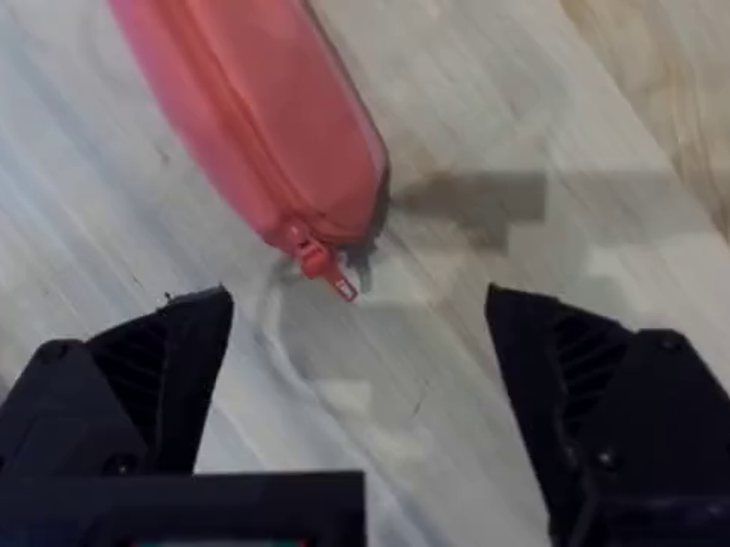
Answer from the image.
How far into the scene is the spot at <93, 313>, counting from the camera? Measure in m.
0.341
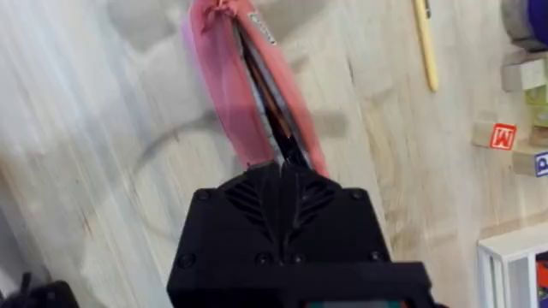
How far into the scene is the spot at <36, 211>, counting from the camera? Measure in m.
0.342
